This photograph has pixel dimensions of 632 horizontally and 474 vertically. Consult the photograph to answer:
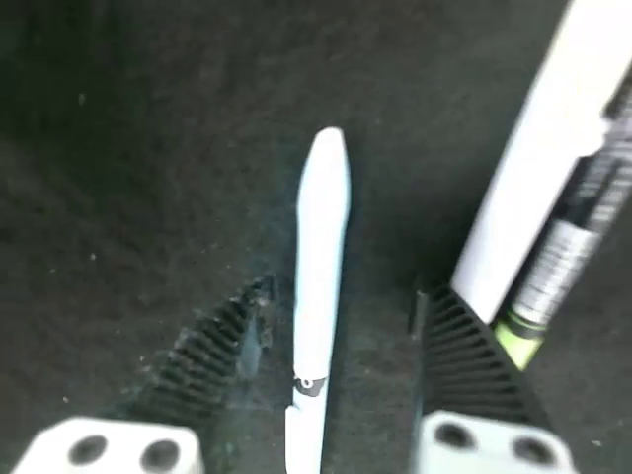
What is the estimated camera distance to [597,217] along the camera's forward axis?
0.377 ft

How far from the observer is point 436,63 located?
101 mm

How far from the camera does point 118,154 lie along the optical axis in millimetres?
120

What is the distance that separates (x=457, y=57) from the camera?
3.93 inches

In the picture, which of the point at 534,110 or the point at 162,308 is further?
the point at 162,308

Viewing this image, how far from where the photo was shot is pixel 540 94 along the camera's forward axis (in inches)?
4.06

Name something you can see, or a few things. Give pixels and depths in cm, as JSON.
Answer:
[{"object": "white marker", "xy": [538, 187], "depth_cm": 11.1}]

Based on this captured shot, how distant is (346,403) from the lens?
16.5 centimetres

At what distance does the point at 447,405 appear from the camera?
0.09 metres

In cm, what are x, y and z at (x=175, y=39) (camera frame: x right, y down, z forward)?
(-3.4, -4.5, 10.2)

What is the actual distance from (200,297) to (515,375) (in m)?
0.10

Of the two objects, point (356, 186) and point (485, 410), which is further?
point (356, 186)

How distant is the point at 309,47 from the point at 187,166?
0.147 feet

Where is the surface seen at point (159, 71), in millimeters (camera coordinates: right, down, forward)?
(-39, -40, 107)

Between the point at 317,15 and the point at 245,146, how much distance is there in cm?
3.5

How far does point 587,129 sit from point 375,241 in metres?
0.06

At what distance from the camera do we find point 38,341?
0.520 ft
